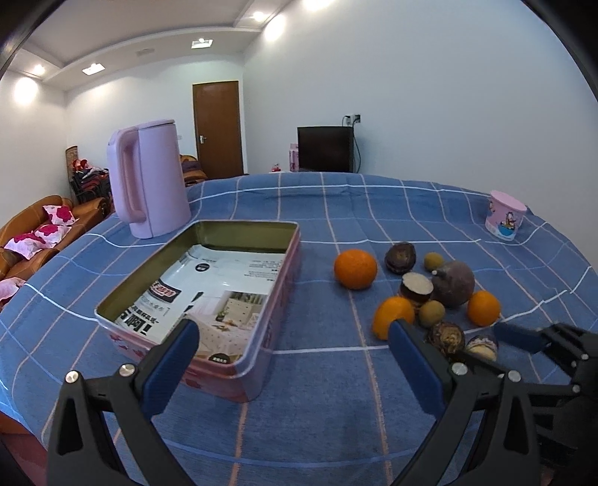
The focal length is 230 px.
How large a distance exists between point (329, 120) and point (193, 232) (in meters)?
1.976

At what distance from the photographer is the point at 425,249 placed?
302 mm

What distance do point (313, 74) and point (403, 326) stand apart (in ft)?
8.042

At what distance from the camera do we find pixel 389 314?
16.7cm

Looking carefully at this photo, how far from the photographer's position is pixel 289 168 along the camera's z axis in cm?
271.4

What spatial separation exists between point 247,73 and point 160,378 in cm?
450.2

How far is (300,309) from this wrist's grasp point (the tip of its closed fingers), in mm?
84

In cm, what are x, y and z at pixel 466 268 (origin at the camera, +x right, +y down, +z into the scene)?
(17.5, 1.3, 18.1)

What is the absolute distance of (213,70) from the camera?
3.008m

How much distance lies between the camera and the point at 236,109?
3613 mm

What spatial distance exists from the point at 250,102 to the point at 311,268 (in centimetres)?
407.3

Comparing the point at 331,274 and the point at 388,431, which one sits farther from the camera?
the point at 331,274

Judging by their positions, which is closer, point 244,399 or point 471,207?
point 244,399

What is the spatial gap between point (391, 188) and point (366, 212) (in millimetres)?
90

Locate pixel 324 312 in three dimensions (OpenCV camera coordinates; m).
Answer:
(0.030, 0.053, 0.207)

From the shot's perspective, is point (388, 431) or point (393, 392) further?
point (393, 392)

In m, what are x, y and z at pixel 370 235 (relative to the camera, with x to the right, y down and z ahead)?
(0.122, -0.031, 0.342)

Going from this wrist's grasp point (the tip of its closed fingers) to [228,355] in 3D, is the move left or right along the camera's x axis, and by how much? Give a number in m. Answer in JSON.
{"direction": "left", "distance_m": 0.050}

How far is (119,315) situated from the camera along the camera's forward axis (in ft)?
0.559

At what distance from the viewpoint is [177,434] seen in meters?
0.102

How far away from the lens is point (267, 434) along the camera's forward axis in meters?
0.110

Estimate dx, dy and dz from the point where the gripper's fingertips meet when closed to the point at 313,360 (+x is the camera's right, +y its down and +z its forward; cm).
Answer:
(1.6, 4.6, 3.1)

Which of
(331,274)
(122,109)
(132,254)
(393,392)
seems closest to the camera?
(393,392)

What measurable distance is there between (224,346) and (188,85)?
4.558 meters

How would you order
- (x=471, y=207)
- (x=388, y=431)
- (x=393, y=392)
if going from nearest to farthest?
(x=388, y=431) → (x=393, y=392) → (x=471, y=207)

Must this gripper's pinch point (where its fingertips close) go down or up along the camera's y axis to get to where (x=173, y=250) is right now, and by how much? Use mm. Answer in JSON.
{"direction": "up", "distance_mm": 41}

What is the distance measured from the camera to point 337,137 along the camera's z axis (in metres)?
1.578
